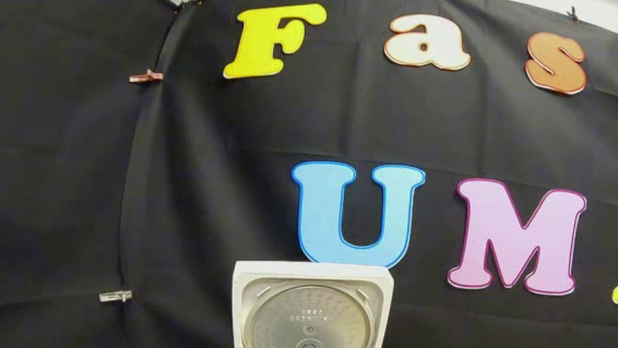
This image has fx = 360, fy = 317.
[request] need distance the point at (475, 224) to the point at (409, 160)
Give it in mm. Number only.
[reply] 243
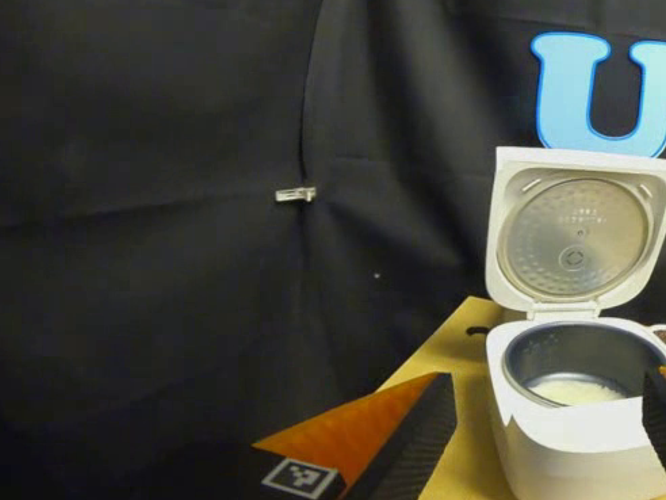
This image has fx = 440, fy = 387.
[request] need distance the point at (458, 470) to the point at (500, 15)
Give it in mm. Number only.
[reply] 929
